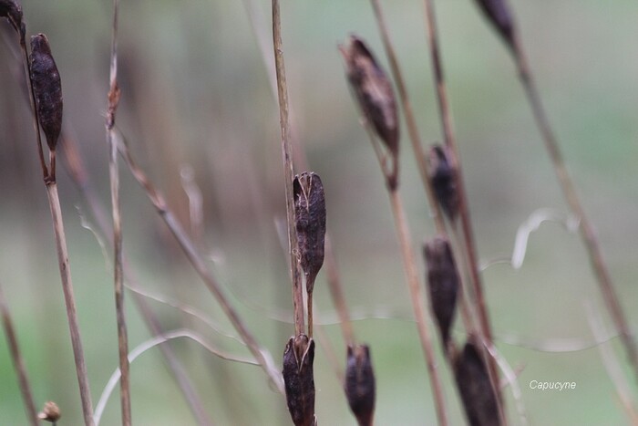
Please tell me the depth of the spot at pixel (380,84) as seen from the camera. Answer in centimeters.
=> 36.5
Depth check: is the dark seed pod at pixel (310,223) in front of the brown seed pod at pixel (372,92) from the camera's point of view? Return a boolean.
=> true
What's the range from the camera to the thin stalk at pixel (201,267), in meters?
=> 0.400
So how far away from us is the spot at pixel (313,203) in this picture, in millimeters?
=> 310
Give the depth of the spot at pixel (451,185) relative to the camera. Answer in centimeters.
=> 36.6
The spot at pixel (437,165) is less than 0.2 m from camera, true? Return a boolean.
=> false
